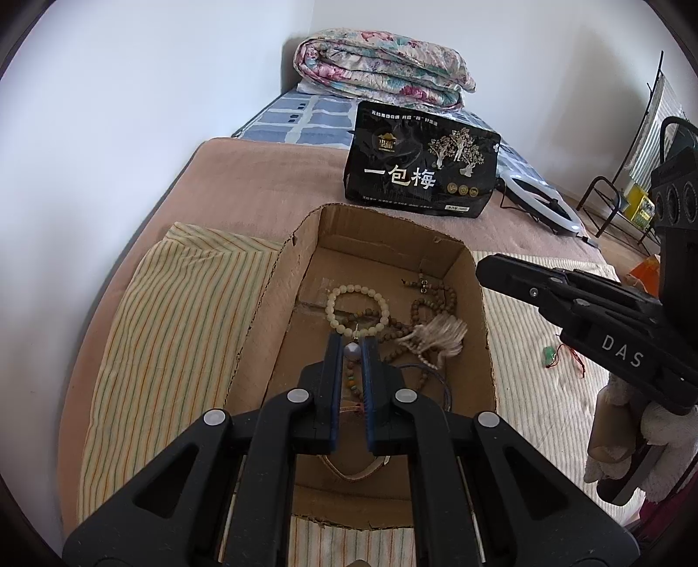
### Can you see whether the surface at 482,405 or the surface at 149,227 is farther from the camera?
the surface at 149,227

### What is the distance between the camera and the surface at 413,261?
approximately 29.9 cm

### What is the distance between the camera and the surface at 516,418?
approximately 20.7 cm

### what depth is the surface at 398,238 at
approximately 28.4 cm

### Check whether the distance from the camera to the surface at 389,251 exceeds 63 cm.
no

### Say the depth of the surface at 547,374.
approximately 24.3 cm

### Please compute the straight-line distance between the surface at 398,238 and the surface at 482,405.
approximately 18.6 cm

